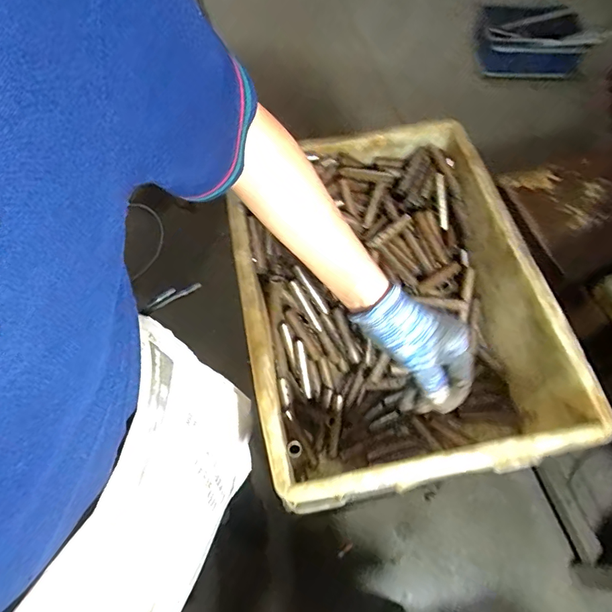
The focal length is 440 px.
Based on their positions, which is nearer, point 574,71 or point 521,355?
point 521,355

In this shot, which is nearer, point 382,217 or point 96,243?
point 96,243

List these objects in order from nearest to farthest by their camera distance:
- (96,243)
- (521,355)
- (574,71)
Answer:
(96,243) → (521,355) → (574,71)

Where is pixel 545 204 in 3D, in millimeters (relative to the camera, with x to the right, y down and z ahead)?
(601, -255, 1110)

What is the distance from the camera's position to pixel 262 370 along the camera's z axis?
0.469 metres

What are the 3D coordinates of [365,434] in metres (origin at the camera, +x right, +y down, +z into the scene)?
(0.078, 0.169, 0.582)

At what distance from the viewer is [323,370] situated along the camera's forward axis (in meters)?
0.614

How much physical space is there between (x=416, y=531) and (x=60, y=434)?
1.151 m

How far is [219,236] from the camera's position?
2.072 feet

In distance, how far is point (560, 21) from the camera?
6.366ft

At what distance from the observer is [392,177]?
65.0 centimetres

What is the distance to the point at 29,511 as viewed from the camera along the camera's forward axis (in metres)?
0.208

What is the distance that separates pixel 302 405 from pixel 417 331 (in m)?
0.271

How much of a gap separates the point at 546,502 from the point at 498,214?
0.940 meters

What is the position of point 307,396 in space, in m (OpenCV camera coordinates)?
(0.002, 0.123, 0.602)

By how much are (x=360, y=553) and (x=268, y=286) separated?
88.5cm

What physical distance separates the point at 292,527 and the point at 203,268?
821 mm

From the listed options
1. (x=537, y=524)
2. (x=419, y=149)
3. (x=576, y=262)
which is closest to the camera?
(x=419, y=149)

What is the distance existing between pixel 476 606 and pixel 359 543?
0.294 m

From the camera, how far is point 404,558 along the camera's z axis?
110.4 centimetres

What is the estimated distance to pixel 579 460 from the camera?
4.213 feet

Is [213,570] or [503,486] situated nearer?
[213,570]

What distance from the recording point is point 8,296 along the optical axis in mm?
160
